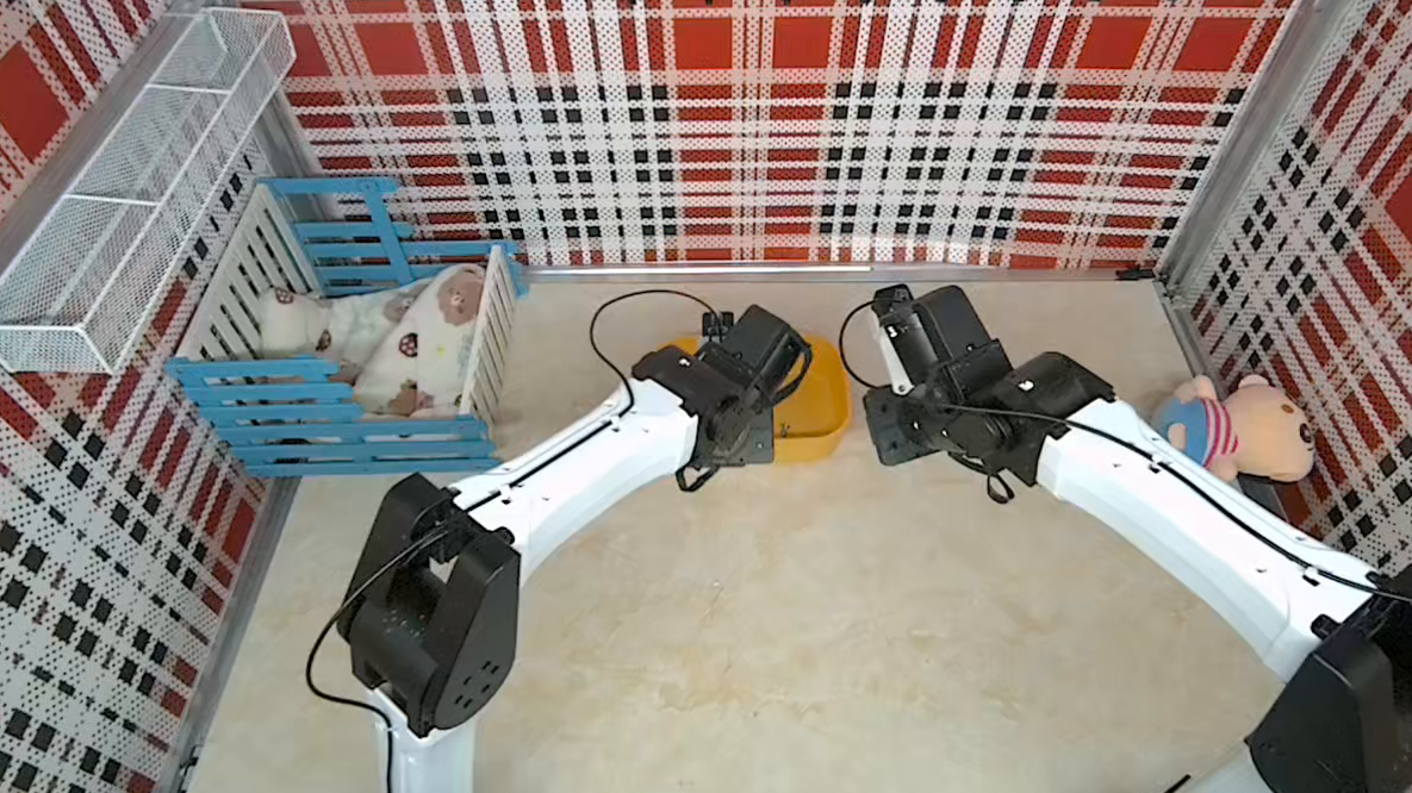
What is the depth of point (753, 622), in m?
0.916
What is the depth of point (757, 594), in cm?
93.5
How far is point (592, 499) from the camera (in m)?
0.561
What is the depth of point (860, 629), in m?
0.911
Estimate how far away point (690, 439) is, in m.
0.626
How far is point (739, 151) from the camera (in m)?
1.153
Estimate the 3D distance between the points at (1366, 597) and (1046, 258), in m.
0.880
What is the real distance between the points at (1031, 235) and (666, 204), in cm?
52.1
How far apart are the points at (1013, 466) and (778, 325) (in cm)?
21.7
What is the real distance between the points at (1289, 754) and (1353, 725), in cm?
5.6
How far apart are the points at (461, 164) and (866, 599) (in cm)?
75.2
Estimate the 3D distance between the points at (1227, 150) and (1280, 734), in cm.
85.5
